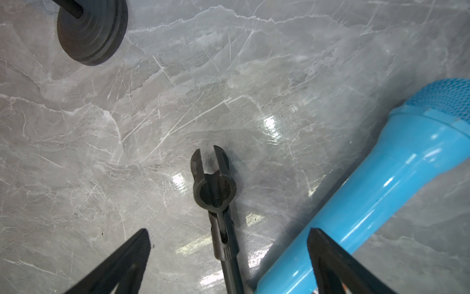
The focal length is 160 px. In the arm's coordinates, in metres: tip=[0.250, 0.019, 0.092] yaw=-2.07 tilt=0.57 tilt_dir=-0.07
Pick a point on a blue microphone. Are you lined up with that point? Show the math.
Blue microphone: pixel (421, 146)
Spot straight below the gripper: (251, 199)
Offset right in the picture ≈ 0.117 m
Offset up in the picture ≈ 0.051 m
Picture right, in the arm's axes = (cos(yaw), sin(yaw)) = (cos(-2.07), sin(-2.07)) = (-0.479, -0.878)
Picture up, in the arm's axes = (-sin(yaw), cos(yaw)) = (0.878, -0.479)
Move = offset right × picture right + offset up × picture up = 0.117 × (-0.479, -0.878) + 0.051 × (0.878, -0.479) = (-0.011, -0.127) m
Goal = tip + move = (0.250, 0.019) + (-0.011, -0.127) = (0.239, -0.108) m
Length of the move = √((-0.011)² + (-0.127)²) = 0.127 m
Lined up (within 0.02 m)? 0.127 ≥ 0.02, so no
